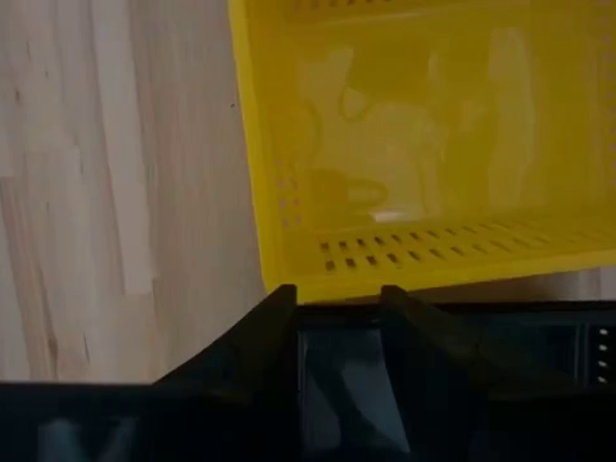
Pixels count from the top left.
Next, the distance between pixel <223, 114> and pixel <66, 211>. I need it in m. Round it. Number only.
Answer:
0.15
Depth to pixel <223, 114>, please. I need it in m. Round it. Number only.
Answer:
0.33
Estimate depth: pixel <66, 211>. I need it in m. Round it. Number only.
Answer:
0.33
